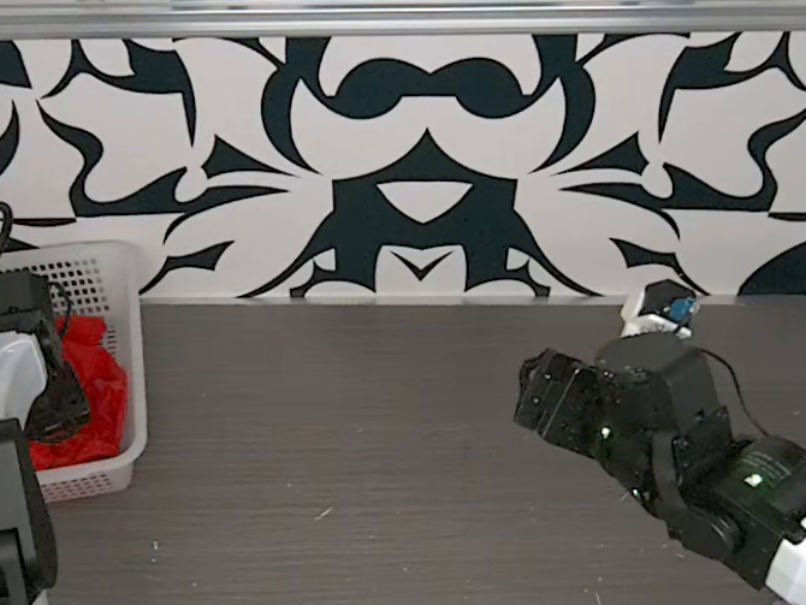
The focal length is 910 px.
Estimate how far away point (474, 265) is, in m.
1.244
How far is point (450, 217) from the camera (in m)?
1.169
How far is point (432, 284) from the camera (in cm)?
126.3
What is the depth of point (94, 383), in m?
1.073
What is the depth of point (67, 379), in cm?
100.6
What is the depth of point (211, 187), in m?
1.134
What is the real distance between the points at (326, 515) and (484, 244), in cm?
43.7
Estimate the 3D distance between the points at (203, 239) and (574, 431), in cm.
68.0
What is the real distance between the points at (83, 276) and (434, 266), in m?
0.460
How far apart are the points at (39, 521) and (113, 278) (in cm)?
54.4
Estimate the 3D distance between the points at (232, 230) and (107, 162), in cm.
17.3
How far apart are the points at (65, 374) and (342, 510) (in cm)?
34.1
